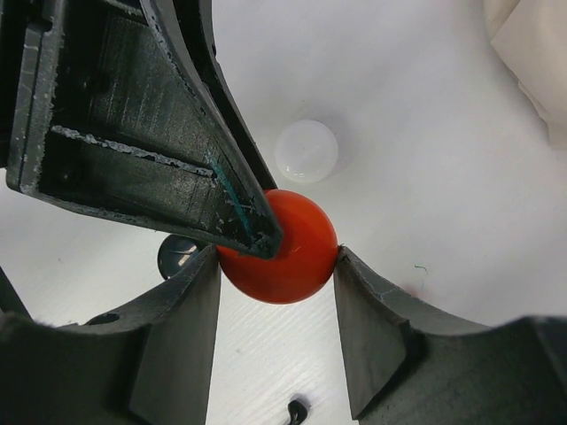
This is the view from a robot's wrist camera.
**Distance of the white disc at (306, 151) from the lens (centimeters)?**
That's 26.2 centimeters.

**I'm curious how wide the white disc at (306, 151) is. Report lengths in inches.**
roughly 1.9 inches

